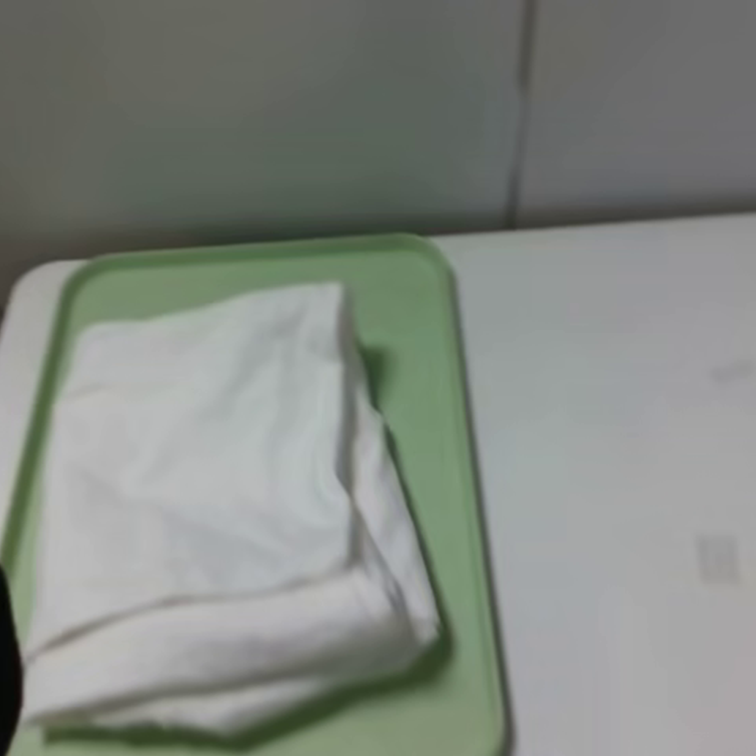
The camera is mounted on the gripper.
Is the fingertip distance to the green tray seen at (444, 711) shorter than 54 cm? Yes
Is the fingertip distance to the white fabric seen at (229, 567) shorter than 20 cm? No
